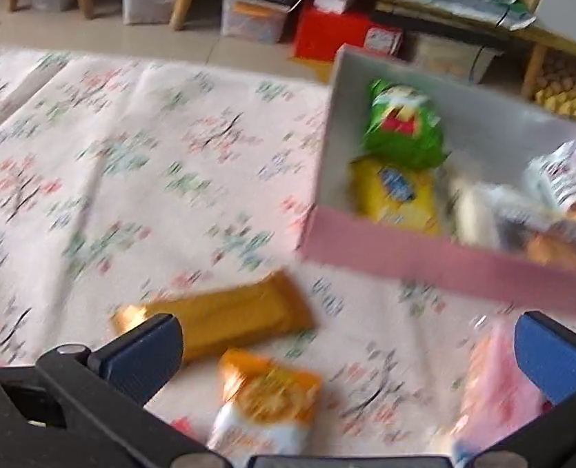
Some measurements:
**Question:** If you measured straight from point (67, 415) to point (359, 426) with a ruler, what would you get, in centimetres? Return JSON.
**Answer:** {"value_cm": 19.2}

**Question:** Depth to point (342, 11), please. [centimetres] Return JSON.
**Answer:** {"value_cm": 102.9}

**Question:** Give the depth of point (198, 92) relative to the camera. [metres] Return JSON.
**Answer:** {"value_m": 0.402}

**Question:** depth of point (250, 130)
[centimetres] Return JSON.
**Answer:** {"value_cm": 38.3}

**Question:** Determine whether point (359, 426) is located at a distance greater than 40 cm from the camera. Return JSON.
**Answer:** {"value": false}

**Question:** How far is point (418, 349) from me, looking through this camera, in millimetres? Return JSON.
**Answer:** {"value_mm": 283}

